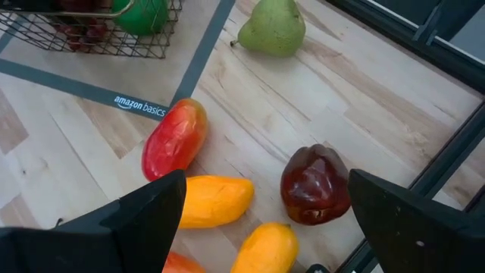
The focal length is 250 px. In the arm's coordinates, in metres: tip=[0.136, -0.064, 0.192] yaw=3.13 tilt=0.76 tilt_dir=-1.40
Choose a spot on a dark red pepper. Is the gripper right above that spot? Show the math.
Dark red pepper: pixel (315, 197)
Spot straight below the gripper: (282, 217)
Error right in the image ≈ 0.035 m
Error up in the image ≈ 0.012 m
Image right, in the arm's axes = (cos(yaw), sin(yaw)) = (cos(3.13), sin(3.13)) = (-1.000, 0.012)
Image up, in the arm's axes = (-sin(yaw), cos(yaw)) = (-0.012, -1.000)
Move = error right * image right + error up * image up = 0.035 * (-1.000, 0.012) + 0.012 * (-0.012, -1.000) = (-0.035, -0.012) m
New position = tip + move = (0.136, -0.064) + (-0.035, -0.012) = (0.101, -0.076) m
Length of the move = sqrt((-0.035)^2 + (-0.012)^2) = 0.037 m
Lined up (within 0.02 m)? 0.037 >= 0.02, so no
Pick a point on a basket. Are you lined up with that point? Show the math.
Basket: pixel (85, 29)
Spot straight below the gripper: (282, 217)
Error right in the image ≈ -0.300 m
Error up in the image ≈ 0.287 m
Image right, in the arm's axes = (cos(yaw), sin(yaw)) = (cos(3.13), sin(3.13)) = (-1.000, 0.012)
Image up, in the arm's axes = (-sin(yaw), cos(yaw)) = (-0.012, -1.000)
Move = error right * image right + error up * image up = -0.300 * (-1.000, 0.012) + 0.287 * (-0.012, -1.000) = (0.297, -0.291) m
New position = tip + move = (0.136, -0.064) + (0.297, -0.291) = (0.433, -0.355) m
Length of the move = sqrt(0.297^2 + (-0.291)^2) = 0.416 m
Lined up (within 0.02 m)? 0.416 >= 0.02, so no
